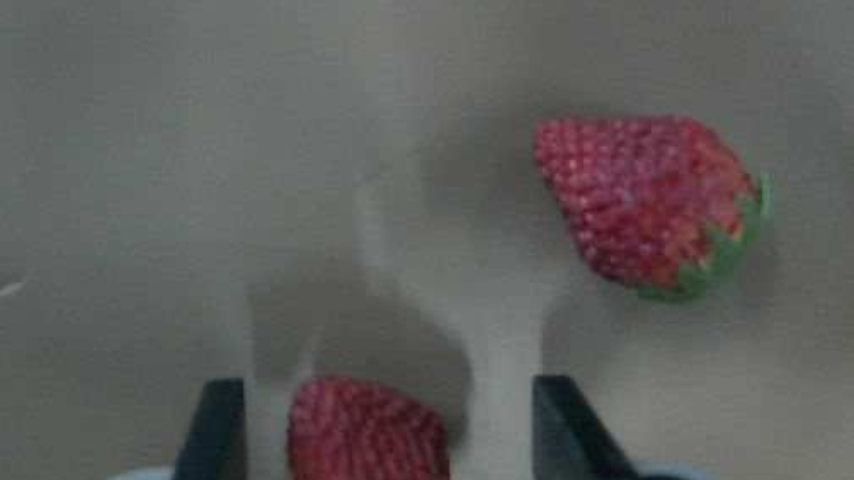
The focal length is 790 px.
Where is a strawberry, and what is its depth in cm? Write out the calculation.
Position in the image: (662, 208)
Edges: (562, 212), (769, 205)
Size in pixels = sqrt((769 - 562)^2 + (212 - 205)^2) = 207 px
Physical size: about 3.4 cm
Distance = focal length * physical size / size in pixels = 790 * 3.4 / 207 = 13.0 cm
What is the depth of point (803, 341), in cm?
15.1
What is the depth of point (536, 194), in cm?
15.3
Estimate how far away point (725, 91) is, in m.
0.147
